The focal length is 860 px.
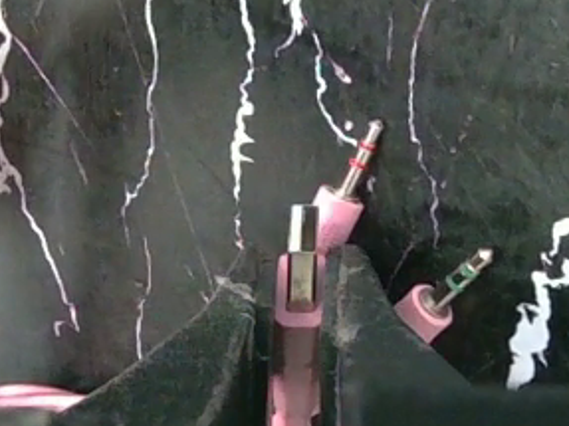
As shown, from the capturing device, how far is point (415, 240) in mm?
148

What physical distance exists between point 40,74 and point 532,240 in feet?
0.421

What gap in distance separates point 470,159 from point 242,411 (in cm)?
6.2

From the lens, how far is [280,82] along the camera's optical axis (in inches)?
6.34

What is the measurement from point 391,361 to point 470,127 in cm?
5.7

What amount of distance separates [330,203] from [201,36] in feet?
0.148

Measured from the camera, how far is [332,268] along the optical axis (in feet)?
0.467

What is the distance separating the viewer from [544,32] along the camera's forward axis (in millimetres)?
126

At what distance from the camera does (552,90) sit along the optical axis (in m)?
0.127

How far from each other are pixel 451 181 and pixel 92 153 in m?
0.094

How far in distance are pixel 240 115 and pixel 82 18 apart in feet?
0.169

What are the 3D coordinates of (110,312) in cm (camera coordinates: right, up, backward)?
(-4.1, -2.3, -20.8)

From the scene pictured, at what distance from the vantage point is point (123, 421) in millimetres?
76

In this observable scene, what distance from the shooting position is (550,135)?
129mm

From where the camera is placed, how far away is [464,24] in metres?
0.135

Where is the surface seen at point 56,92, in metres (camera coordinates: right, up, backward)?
(-0.053, 0.029, -0.206)

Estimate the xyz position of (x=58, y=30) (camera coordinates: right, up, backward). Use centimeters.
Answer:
(-5.2, 4.3, -20.2)

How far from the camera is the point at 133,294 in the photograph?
20.1 centimetres
